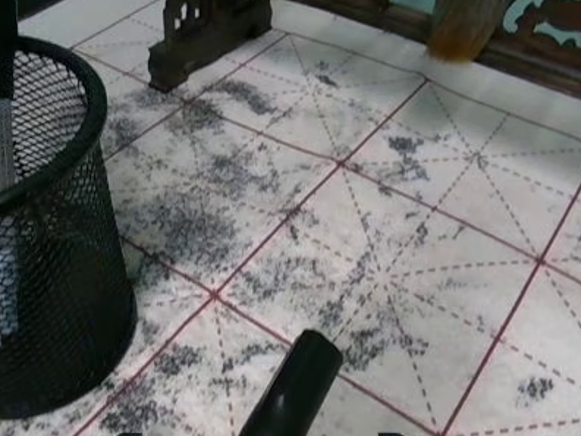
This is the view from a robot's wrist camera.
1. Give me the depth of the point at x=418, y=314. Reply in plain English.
Around 23.5cm.
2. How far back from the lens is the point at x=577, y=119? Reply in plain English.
About 34.1cm from the camera.
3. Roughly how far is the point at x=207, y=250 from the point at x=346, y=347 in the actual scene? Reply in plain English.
Roughly 7.4cm in a straight line.
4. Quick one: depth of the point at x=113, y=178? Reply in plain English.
It's roughly 28.3cm from the lens.
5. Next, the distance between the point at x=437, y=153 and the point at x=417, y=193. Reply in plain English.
The distance is about 3.5cm.
